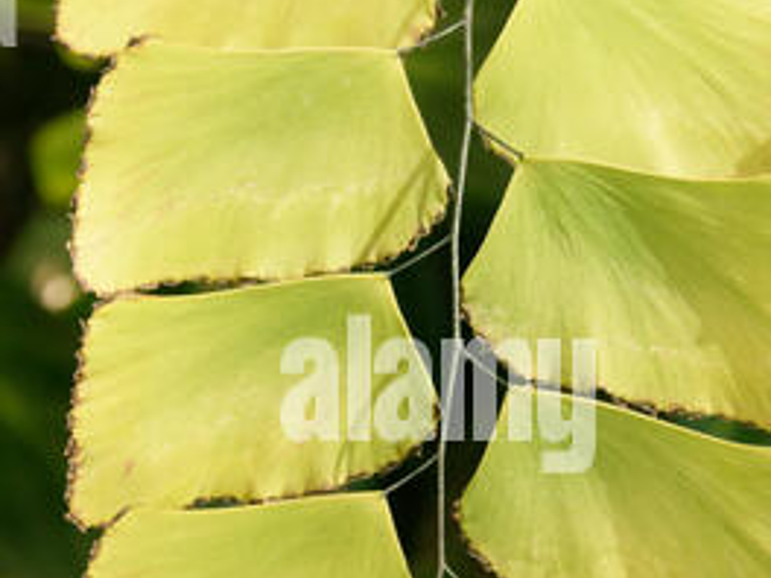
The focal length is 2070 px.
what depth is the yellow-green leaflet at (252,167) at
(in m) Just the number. 0.279
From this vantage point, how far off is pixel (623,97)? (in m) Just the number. 0.278
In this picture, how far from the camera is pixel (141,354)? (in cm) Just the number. 27.8
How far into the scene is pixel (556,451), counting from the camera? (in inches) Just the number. 11.2
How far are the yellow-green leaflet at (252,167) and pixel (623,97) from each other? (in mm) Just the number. 51
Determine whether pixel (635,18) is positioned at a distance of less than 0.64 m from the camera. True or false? true
